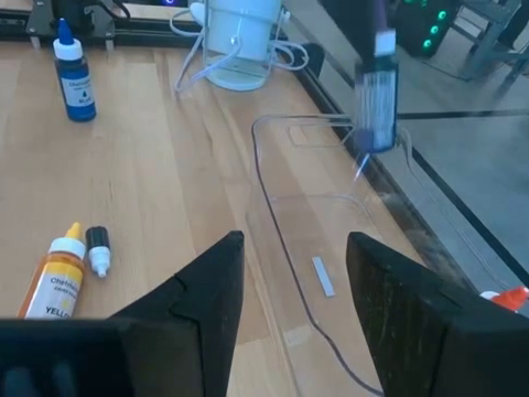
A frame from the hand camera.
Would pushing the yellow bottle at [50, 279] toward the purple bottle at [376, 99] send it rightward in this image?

Yes.

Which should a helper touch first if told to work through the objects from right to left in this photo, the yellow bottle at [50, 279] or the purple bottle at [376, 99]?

The purple bottle.

